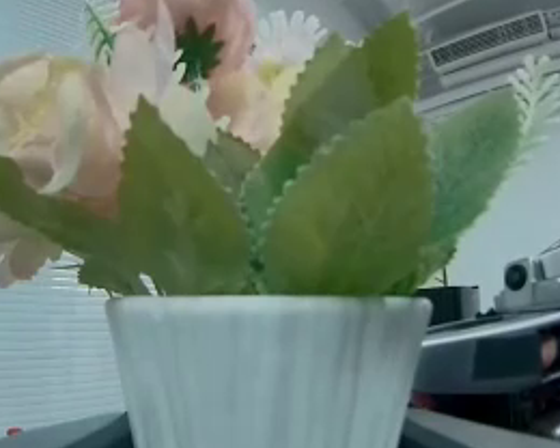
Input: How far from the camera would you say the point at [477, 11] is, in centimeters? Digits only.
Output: 232.1
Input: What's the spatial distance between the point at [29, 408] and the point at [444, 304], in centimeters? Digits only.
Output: 183.5
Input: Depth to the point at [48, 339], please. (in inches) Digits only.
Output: 26.8
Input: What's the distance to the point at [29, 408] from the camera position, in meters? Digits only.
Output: 0.598
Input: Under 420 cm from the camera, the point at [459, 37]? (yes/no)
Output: Yes.
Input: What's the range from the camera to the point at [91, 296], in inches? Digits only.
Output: 31.2
